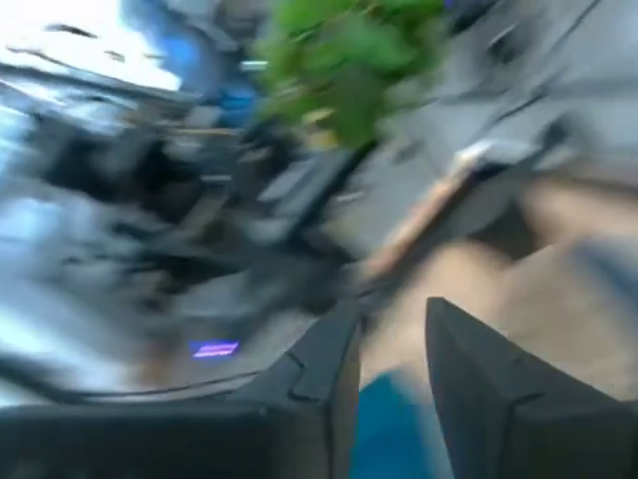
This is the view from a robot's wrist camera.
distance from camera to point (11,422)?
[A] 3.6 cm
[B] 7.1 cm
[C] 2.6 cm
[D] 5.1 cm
[A] 3.6 cm
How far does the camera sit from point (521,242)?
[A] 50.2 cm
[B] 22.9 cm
[A] 50.2 cm
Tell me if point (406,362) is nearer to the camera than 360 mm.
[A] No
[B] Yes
[A] No
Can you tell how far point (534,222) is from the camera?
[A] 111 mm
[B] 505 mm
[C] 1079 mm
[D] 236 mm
[B] 505 mm
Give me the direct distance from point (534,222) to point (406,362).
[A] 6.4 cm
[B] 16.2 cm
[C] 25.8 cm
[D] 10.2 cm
[C] 25.8 cm
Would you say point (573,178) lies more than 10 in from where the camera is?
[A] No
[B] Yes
[B] Yes
